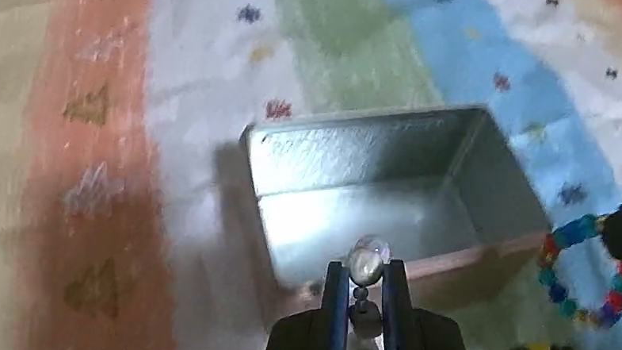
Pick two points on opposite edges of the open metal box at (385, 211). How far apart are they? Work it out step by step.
Real span: about 15.7 cm
Endpoints: (260, 219), (539, 202)
Apparent span = sqrt((539 - 260)^2 + (219 - 202)^2) = 280 px
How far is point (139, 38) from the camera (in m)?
0.351
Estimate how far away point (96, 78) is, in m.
0.318
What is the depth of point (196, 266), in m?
0.253
